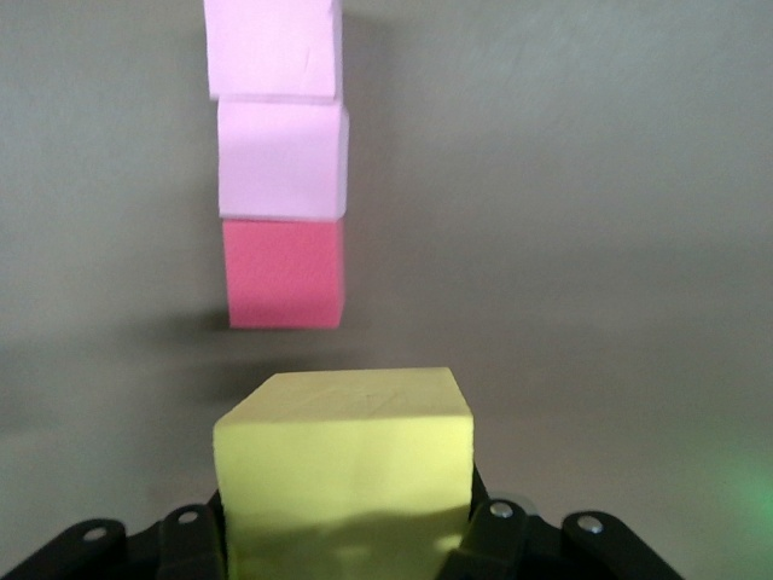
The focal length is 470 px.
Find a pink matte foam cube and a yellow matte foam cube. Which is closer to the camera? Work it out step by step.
Pink matte foam cube: at (283, 265), depth: about 24.9 cm
Yellow matte foam cube: at (344, 465), depth: about 10.6 cm
Depths: 10.6 < 24.9
Closer: yellow matte foam cube
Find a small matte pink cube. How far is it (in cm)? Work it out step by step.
Position in the image: (272, 48)
Edge pixels: (208, 50), (339, 50)
Apparent size = 339 - 208 = 131 px
Physical size: about 6.2 cm
Depth = focal length * physical size / apparent size = 470 * 6.2 / 131 = 22.2 cm
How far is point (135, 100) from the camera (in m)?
0.278
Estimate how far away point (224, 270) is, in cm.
30.2
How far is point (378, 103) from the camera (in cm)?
28.4
